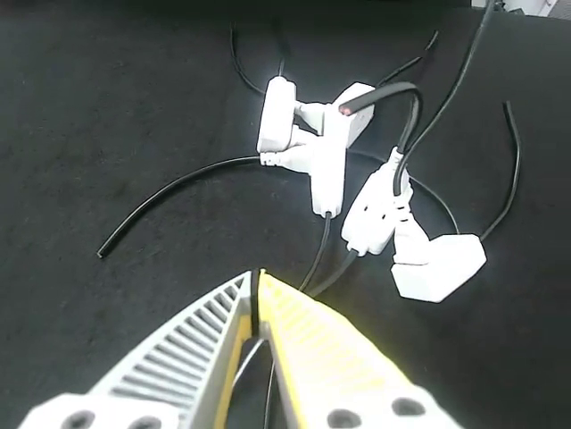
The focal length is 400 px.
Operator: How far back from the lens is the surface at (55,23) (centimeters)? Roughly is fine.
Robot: ~37 centimeters.
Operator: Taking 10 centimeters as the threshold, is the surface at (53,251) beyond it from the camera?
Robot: Yep.
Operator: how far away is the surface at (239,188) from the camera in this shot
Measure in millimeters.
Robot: ~278 millimeters.
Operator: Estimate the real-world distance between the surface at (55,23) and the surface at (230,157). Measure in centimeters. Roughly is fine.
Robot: ~22 centimeters.
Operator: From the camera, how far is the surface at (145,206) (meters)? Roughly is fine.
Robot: ~0.27 meters.
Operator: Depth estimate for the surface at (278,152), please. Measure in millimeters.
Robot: ~280 millimeters.
